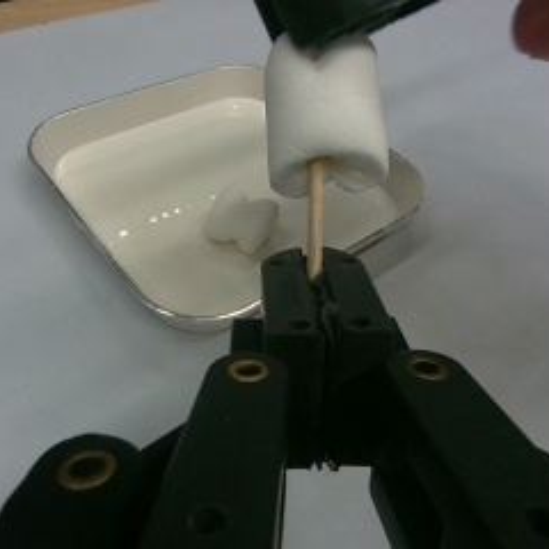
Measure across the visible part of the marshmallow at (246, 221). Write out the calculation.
Actual size ≈ 3.0 cm
Edge pixels: (211, 208), (271, 231)
Apparent size = √((271 - 211)² + (231 - 208)²) = 64 px
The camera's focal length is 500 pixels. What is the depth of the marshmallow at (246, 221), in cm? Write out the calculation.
Depth = focal length · actual size / apparent size = 500 · 3.0 / 64 = 23.4 cm
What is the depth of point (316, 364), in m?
0.080
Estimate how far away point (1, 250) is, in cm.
21.4
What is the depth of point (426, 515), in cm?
6.3
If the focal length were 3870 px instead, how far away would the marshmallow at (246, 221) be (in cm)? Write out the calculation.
Depth = focal length · actual size / apparent size = 3870 · 3.0 / 64 = 181.4 cm
